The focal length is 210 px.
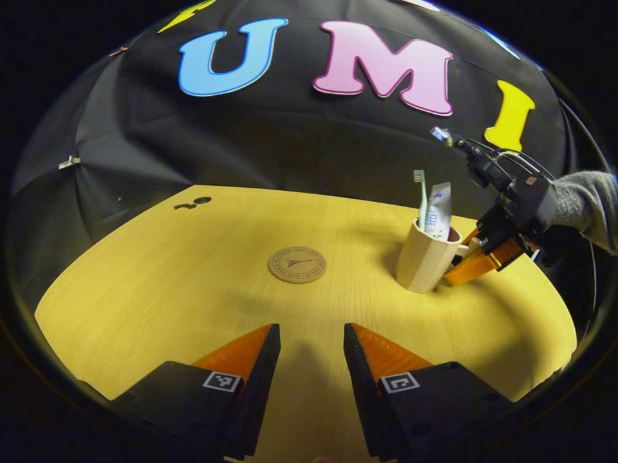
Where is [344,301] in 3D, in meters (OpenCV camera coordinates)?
(0.046, 0.105, 0.253)

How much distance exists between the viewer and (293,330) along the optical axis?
20.7cm

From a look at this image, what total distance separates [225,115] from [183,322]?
55.4 cm

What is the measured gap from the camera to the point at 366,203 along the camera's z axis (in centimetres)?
57.6

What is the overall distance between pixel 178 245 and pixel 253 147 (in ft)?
1.199

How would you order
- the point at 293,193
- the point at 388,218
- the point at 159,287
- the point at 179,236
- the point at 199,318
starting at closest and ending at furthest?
the point at 199,318 < the point at 159,287 < the point at 179,236 < the point at 388,218 < the point at 293,193

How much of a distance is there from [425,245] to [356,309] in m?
0.132

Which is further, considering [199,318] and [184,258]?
[184,258]

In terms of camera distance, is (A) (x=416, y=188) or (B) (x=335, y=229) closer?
(B) (x=335, y=229)

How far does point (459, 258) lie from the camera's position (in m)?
0.256

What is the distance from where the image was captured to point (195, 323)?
197 mm

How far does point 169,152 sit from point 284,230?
516 millimetres

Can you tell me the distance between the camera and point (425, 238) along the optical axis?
23.9 cm

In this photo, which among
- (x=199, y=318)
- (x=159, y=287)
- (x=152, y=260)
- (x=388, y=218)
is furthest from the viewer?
(x=388, y=218)

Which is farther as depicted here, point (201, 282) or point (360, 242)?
point (360, 242)

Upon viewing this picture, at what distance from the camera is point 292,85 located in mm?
383

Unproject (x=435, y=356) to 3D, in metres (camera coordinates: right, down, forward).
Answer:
(0.146, 0.163, 0.162)

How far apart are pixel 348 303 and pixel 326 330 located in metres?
0.057

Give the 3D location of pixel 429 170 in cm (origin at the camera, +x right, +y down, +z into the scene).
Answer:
(33.8, -20.1, 49.0)

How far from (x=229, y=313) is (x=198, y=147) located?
566 millimetres

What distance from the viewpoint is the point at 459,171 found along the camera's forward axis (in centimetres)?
46.8

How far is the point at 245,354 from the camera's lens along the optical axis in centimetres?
9.4

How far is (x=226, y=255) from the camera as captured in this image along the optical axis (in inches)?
12.78
